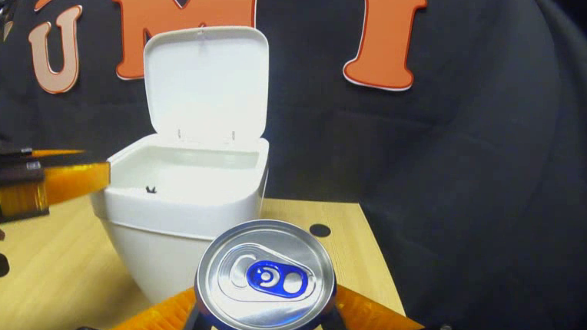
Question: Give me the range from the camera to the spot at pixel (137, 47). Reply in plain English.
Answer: The camera is 387 millimetres from the spot at pixel (137, 47).

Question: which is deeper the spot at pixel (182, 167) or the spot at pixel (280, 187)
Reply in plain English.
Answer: My answer is the spot at pixel (280, 187).

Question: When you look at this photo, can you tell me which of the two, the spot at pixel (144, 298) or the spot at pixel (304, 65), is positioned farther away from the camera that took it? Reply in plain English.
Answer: Farther: the spot at pixel (304, 65)

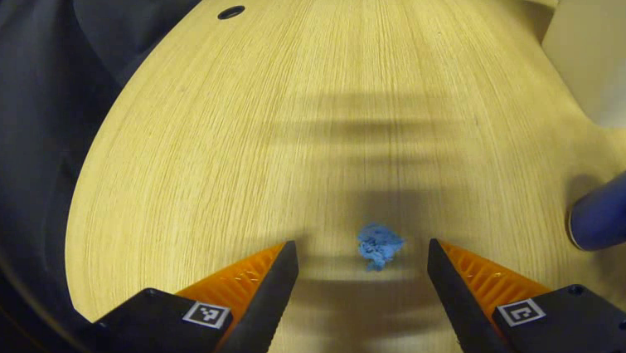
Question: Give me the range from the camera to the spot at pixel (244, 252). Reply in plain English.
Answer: The camera is 198 millimetres from the spot at pixel (244, 252).

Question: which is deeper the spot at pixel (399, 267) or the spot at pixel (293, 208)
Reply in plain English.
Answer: My answer is the spot at pixel (293, 208).

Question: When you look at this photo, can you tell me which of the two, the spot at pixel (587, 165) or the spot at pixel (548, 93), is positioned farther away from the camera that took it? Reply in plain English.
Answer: Farther: the spot at pixel (548, 93)

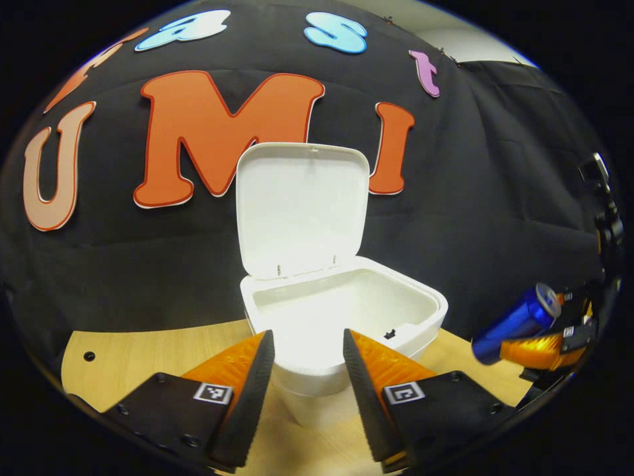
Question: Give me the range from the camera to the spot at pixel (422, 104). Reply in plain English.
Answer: The camera is 463 millimetres from the spot at pixel (422, 104).

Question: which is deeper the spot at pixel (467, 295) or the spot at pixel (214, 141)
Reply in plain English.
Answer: My answer is the spot at pixel (467, 295).

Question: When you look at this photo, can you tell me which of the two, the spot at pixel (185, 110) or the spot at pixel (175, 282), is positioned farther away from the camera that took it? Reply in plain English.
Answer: Farther: the spot at pixel (175, 282)

